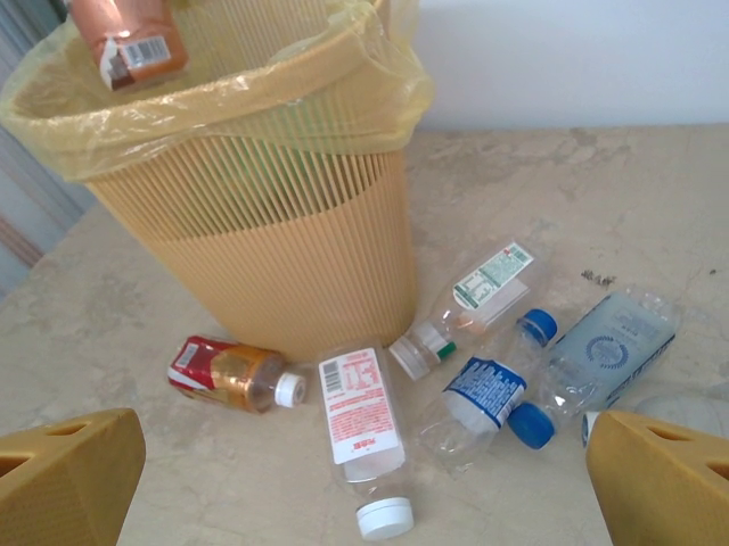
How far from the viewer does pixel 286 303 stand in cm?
36.8

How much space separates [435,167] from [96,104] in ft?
1.375

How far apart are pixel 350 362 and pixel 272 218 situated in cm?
16.1

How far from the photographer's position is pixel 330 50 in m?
0.220

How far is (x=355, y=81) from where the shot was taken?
23.9 centimetres

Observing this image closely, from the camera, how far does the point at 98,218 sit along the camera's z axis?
2.452 ft

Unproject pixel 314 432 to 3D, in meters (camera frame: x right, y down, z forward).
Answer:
(-0.043, 0.149, 0.410)

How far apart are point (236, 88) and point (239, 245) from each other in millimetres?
120

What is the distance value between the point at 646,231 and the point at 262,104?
433 mm

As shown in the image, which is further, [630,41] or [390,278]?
[630,41]

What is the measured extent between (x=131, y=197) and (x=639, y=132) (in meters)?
0.603

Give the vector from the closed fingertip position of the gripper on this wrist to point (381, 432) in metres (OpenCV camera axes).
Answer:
(0.014, 0.093, 0.255)

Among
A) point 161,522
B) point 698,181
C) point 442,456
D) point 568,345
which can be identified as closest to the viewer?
point 442,456

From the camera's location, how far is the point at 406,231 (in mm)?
387

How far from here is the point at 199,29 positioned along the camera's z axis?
41.7 centimetres

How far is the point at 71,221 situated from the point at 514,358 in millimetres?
812

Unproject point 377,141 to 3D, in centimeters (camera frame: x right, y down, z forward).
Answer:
(1.0, -8.0, 27.9)

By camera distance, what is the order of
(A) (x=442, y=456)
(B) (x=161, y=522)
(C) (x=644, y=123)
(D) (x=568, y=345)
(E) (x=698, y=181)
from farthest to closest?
(C) (x=644, y=123) → (E) (x=698, y=181) → (B) (x=161, y=522) → (D) (x=568, y=345) → (A) (x=442, y=456)

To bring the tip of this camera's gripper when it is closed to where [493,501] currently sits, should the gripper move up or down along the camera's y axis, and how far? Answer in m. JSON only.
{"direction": "down", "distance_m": 0.143}

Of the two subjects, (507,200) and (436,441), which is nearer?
(436,441)

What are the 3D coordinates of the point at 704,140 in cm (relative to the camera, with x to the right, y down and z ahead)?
(41.9, -15.9, 54.3)

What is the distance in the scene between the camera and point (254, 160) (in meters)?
0.260

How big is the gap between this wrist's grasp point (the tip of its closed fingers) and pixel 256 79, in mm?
186

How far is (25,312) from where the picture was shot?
626 mm

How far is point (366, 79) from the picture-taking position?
0.242 metres

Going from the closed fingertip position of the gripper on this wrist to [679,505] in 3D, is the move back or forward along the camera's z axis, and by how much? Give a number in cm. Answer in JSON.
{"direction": "back", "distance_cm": 2.6}

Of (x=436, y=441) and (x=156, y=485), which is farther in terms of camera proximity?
(x=156, y=485)
